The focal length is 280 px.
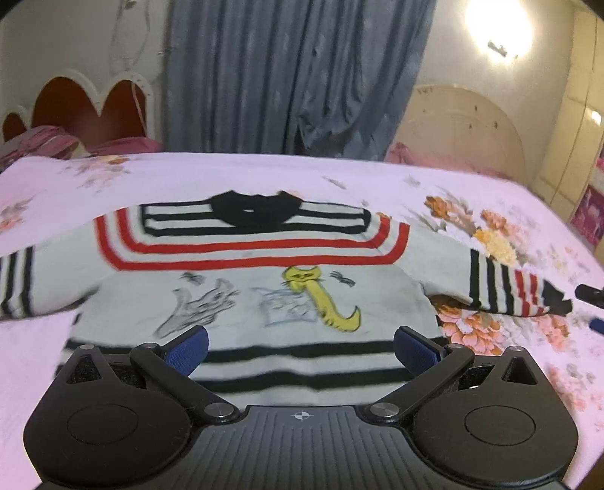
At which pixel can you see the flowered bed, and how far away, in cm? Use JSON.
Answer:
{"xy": [490, 196], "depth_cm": 67.5}

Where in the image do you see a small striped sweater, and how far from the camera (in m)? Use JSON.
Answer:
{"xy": [264, 264], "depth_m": 0.359}

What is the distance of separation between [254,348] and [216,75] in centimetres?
154.2

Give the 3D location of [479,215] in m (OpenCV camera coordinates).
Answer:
(0.431, -0.114, 0.581)

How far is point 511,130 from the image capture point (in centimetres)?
167.1

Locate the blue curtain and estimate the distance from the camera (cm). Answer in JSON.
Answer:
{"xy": [295, 75], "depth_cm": 133.0}

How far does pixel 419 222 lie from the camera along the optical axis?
1.682 ft

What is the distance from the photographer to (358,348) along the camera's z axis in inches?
10.90

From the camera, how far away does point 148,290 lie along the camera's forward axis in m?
0.293

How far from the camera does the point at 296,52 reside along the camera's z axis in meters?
1.237

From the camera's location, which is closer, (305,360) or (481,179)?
(305,360)

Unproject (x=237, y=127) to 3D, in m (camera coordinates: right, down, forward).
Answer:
(-0.377, -0.773, 1.469)

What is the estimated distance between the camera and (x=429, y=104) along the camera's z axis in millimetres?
1534

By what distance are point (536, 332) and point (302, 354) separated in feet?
1.223

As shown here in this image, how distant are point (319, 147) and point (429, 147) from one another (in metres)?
0.835

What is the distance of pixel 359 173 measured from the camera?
642 mm

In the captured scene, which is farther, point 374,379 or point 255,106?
point 255,106

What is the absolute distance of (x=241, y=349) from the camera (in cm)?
26.0

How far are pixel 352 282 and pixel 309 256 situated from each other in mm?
69

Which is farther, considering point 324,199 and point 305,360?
point 324,199
